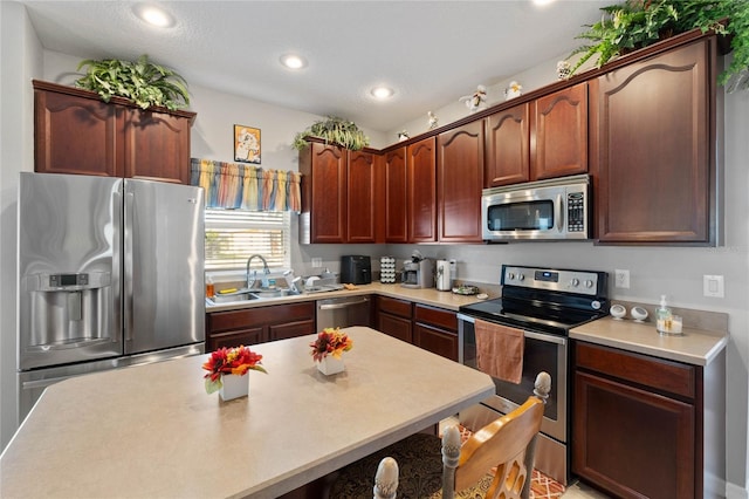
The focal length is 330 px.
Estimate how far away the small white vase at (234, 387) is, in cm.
106.7
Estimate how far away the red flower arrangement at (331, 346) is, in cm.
124.6
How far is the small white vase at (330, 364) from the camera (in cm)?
125.2
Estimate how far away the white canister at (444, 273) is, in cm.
320.9
